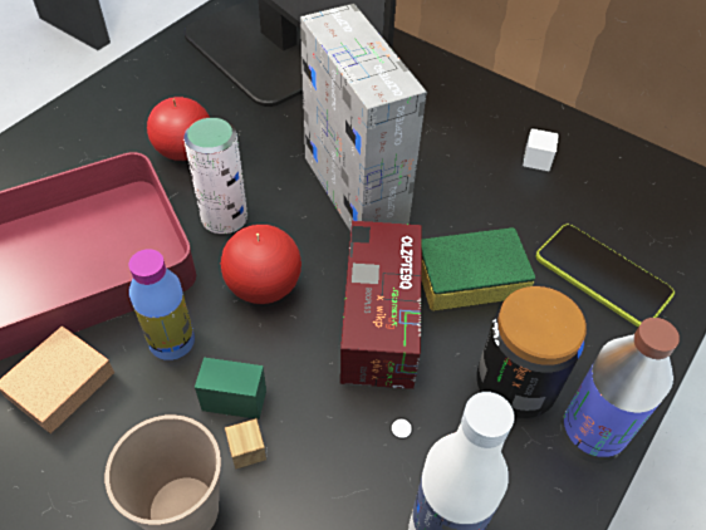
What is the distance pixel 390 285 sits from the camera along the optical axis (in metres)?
0.704

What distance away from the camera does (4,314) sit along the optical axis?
750 mm

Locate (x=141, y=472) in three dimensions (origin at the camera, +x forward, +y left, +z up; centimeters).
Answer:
(60.6, 17.7, -17.4)

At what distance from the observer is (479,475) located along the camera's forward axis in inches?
18.90

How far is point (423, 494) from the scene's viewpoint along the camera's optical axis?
0.532 metres

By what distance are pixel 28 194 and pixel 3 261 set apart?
0.081 metres

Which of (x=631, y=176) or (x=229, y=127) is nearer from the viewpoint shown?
(x=229, y=127)

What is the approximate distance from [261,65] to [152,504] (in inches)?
24.08

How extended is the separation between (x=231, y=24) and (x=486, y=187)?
463 mm

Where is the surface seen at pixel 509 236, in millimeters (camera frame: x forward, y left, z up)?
(789, -172, 31)

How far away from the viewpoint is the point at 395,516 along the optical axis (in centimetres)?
63.6

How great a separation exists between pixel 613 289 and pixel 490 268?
0.467 ft

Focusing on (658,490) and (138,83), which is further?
(658,490)

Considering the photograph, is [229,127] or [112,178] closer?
[229,127]

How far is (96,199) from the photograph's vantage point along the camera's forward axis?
0.851m

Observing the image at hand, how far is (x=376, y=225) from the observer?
751mm

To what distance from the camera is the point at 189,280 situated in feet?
2.531
